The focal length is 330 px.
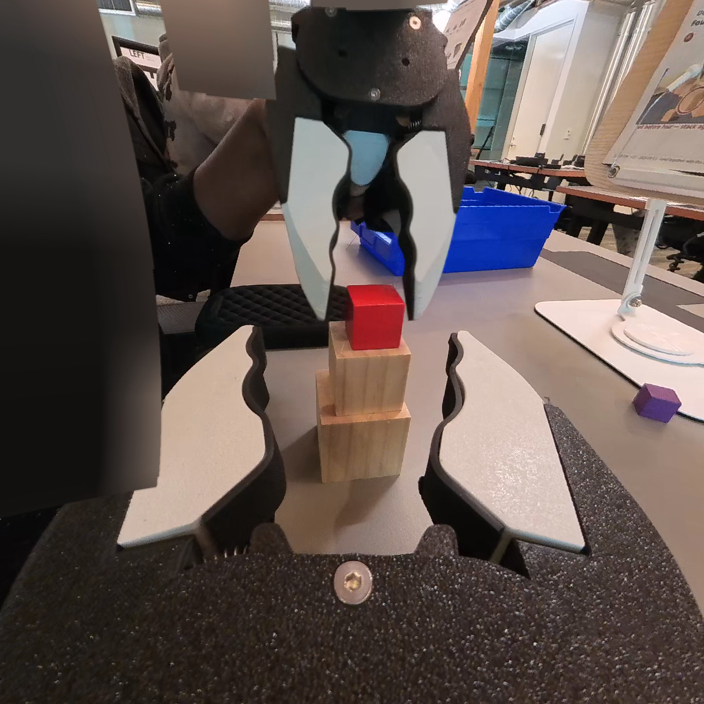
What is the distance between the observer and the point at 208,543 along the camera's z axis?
0.062 m

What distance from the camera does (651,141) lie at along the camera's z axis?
1.068ft

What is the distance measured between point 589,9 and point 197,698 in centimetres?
688.4

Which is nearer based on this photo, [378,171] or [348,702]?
[348,702]

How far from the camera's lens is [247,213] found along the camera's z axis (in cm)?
29.3

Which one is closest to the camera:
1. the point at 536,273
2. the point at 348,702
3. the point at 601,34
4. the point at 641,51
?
the point at 348,702

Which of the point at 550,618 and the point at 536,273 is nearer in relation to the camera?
the point at 550,618

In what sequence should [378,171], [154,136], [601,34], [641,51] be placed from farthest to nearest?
1. [601,34]
2. [154,136]
3. [641,51]
4. [378,171]

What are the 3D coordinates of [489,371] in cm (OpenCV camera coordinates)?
(4.2, 0.6, 10.0)

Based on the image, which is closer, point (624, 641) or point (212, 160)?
point (624, 641)

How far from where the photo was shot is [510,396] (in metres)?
0.090

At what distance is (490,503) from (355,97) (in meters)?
0.173

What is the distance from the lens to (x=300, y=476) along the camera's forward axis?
209mm

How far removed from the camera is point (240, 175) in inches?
10.47

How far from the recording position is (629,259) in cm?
65.0

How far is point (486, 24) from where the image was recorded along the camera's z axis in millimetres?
4316

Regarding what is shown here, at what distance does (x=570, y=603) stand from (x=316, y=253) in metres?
0.142

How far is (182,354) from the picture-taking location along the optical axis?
0.344 m

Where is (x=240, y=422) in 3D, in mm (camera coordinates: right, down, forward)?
(-28, 18, 82)

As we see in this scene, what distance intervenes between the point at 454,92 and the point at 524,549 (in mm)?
197

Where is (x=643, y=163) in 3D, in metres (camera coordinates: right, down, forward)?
(0.291, -0.188, 0.329)

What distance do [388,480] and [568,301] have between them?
1.286 ft

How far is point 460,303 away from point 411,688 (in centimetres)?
43.5
